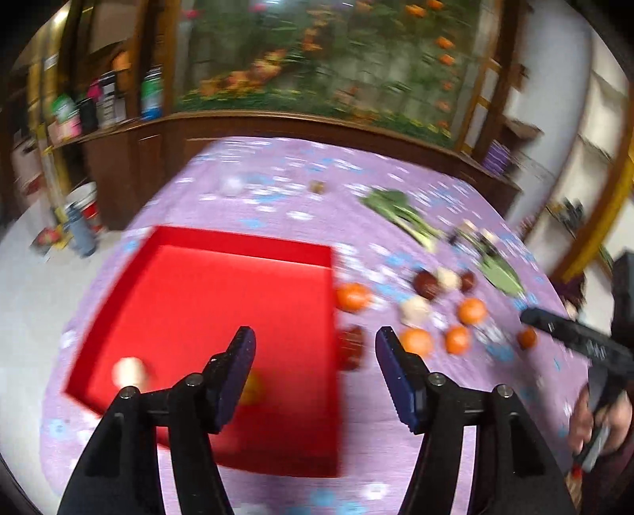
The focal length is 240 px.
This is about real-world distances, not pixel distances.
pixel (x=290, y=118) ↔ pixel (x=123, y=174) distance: 40.5 inches
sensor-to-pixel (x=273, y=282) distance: 10.5 inches
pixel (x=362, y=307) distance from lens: 9.6 inches
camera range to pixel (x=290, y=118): 42.8 inches
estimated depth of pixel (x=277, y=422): 6.4 inches
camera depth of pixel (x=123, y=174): 40.3 inches
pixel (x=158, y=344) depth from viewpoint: 7.3 inches
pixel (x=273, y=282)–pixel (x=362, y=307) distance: 4.0 inches
